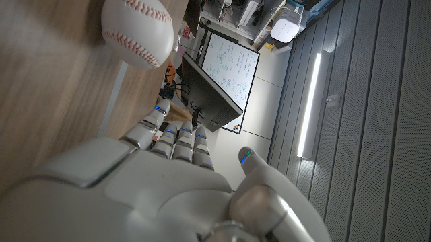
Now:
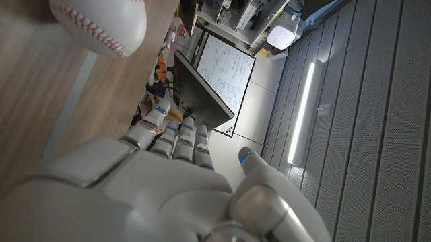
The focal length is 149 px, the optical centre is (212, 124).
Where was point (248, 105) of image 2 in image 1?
[254, 101]
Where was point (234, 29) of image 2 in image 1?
[237, 25]
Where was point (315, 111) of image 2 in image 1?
[323, 103]
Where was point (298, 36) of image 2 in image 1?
[302, 28]
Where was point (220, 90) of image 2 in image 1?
[226, 88]
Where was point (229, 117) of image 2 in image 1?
[238, 114]
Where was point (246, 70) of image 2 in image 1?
[251, 66]
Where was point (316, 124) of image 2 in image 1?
[325, 116]
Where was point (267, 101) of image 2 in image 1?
[273, 96]
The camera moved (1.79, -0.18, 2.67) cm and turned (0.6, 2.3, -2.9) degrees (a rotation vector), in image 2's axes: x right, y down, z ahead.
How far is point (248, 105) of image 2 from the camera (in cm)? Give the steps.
Match in image 1: (254, 101)
Lens distortion: small
Corrected for the turn = (254, 101) rotated by (-0.6, -2.3, 2.9) degrees = (249, 105)
Shift in x = 249 - 248 = 1 px, too small to triangulate
Depth by eye ≈ 246.3 cm
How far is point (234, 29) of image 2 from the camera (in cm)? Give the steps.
Match in image 1: (237, 25)
Lens distortion: small, but non-square pixels can throw off triangulation
Depth by eye ≈ 224.8 cm
